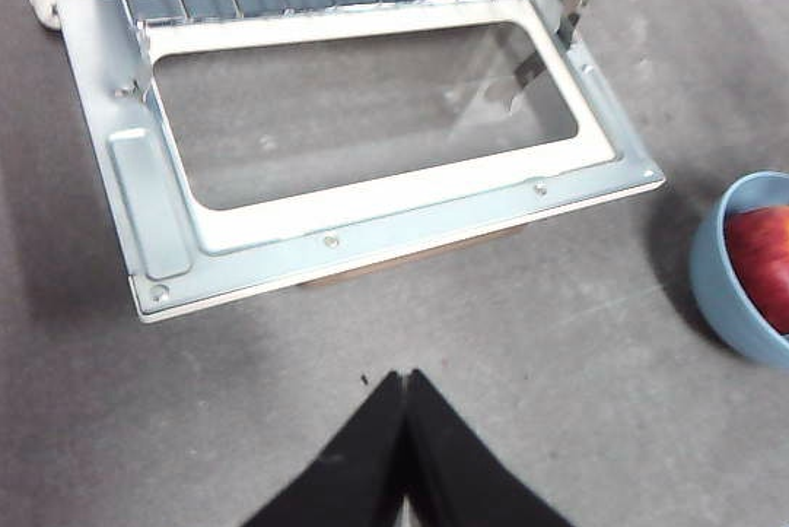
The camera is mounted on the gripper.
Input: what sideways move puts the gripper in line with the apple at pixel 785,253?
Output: Right 210 millimeters.
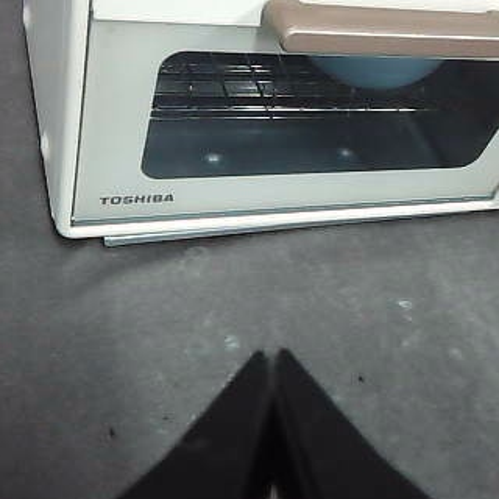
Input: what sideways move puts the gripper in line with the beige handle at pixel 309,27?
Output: Right 14 millimeters.
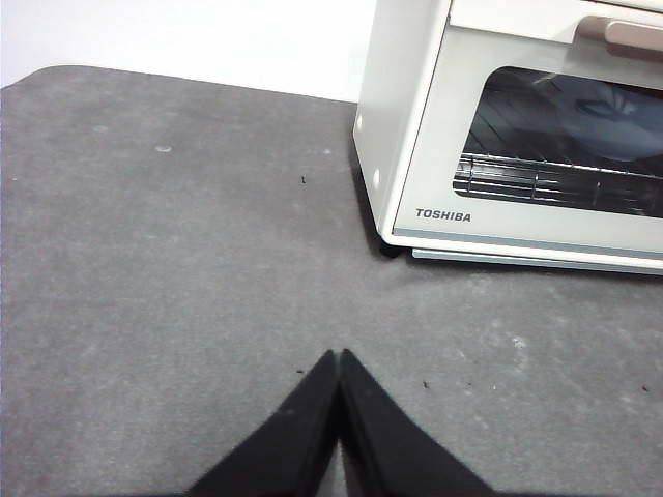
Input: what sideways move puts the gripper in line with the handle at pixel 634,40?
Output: Right 155 millimeters.
